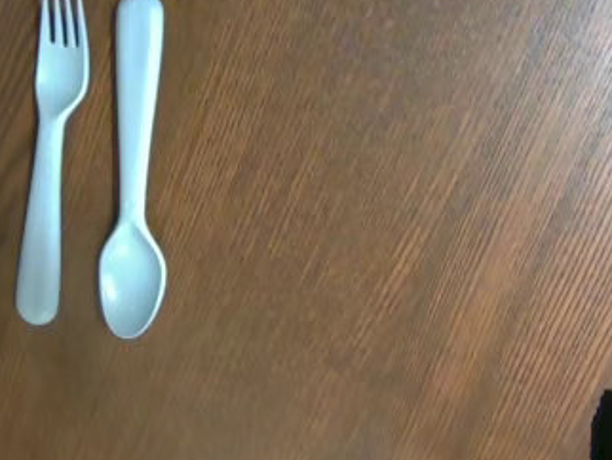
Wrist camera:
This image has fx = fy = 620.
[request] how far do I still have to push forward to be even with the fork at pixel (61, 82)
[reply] 0.215 m
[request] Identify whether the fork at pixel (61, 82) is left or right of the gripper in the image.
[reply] Left
